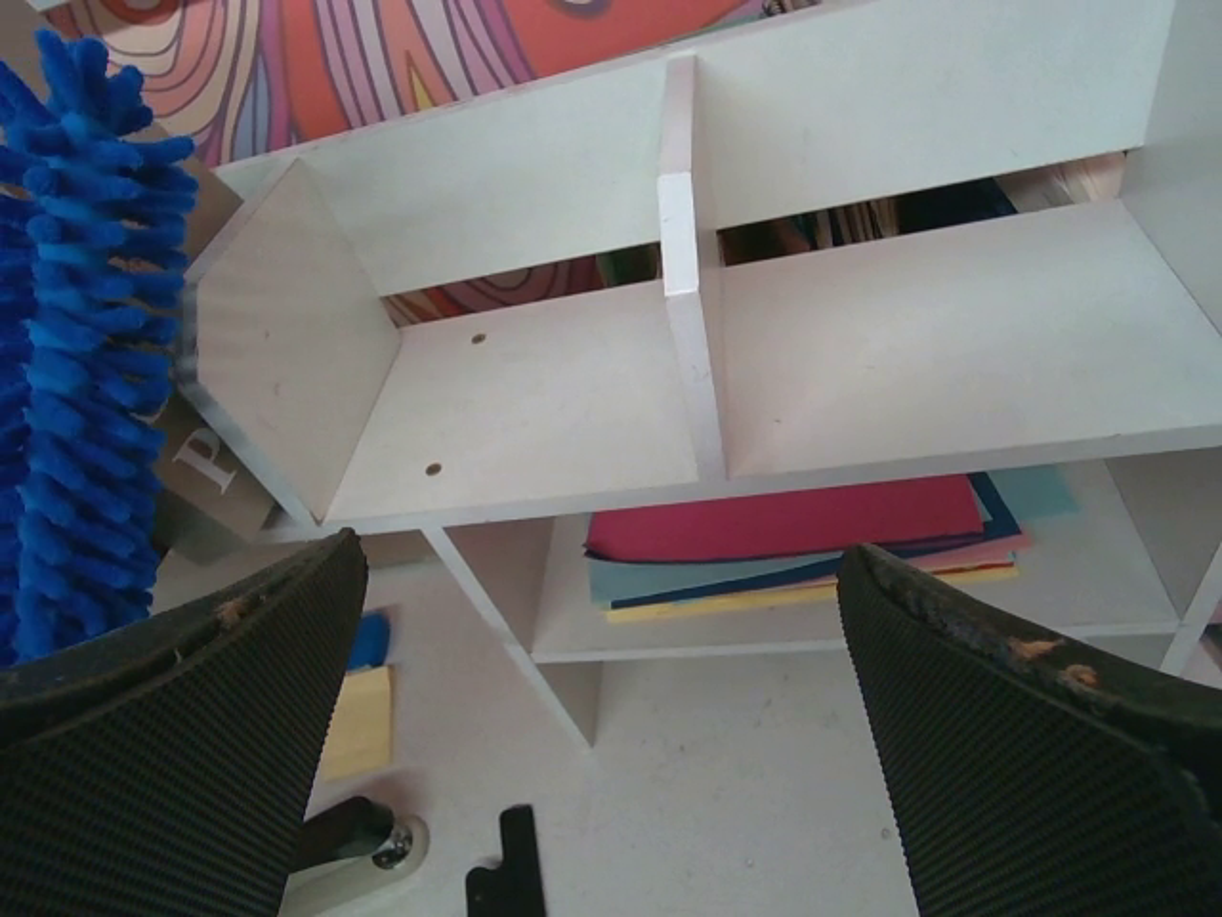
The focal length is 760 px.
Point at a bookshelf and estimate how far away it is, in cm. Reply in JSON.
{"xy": [1033, 339], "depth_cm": 30.0}
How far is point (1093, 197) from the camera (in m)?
0.36
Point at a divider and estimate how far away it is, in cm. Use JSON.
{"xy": [684, 190], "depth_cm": 23.5}
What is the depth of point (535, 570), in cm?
43.8
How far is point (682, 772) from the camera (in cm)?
47.3
